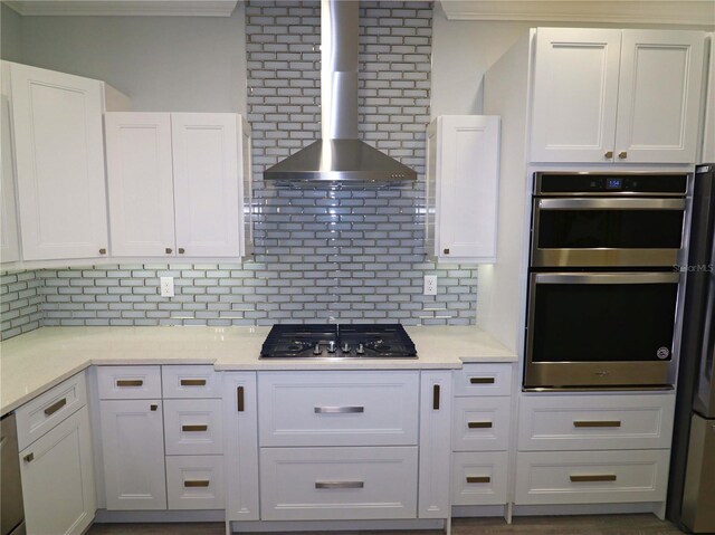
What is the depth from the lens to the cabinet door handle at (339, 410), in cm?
223.2
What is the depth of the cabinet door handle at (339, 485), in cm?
225.8
